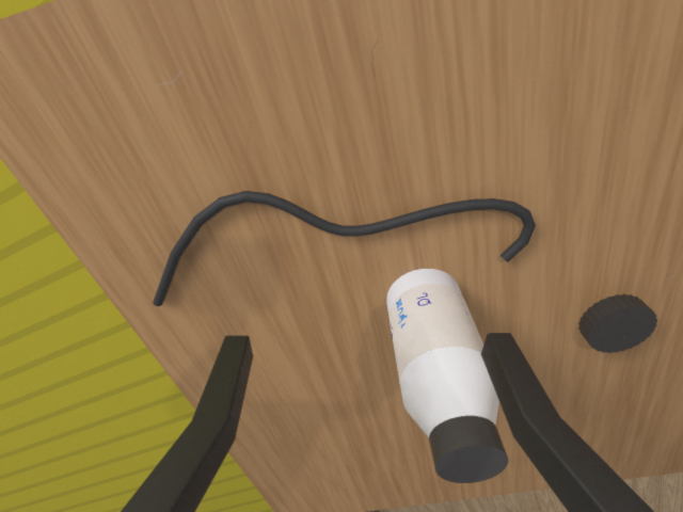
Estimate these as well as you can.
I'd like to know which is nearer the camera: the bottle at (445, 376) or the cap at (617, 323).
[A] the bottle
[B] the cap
[A]
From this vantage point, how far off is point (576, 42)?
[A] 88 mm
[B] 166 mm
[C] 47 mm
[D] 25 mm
[B]
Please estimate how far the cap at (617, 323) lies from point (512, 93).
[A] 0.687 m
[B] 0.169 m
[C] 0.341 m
[B]
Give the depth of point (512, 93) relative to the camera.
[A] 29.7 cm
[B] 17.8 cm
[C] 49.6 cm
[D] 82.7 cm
[B]
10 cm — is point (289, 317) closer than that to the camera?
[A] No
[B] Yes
[A]
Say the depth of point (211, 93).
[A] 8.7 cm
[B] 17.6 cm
[B]
